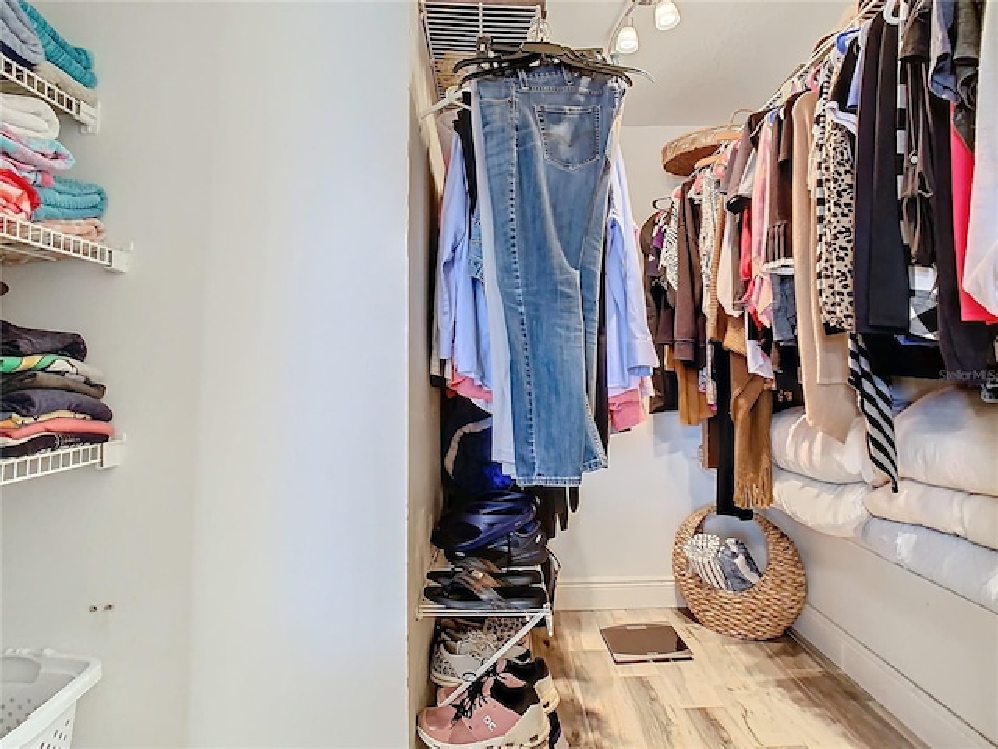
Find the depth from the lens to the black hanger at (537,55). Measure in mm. 1722 millimeters
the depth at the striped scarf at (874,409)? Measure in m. 1.847 meters
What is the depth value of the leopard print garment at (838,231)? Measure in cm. 165.5 centimeters
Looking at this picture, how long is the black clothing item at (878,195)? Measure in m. 0.639 meters
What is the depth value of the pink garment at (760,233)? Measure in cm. 207.0 centimeters
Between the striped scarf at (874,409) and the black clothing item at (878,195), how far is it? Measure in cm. 56.5 centimeters
